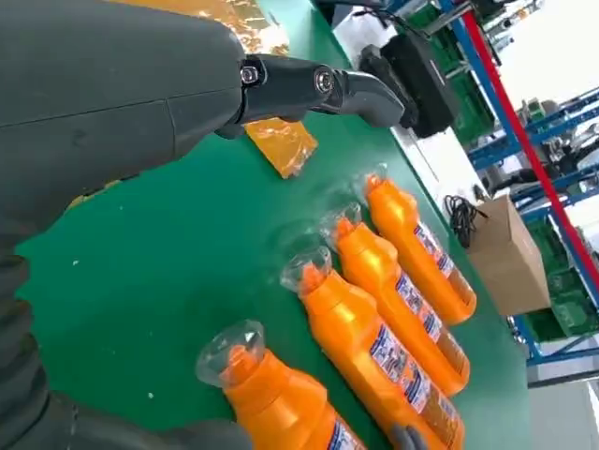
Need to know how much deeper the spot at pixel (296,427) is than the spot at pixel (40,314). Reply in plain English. The depth of the spot at pixel (296,427) exceeds that of the spot at pixel (40,314) by 4.2 cm.
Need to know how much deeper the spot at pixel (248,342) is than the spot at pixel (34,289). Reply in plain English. The depth of the spot at pixel (248,342) exceeds that of the spot at pixel (34,289) by 4.1 cm.
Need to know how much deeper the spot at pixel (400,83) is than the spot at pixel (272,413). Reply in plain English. The depth of the spot at pixel (400,83) exceeds that of the spot at pixel (272,413) by 56.6 cm.
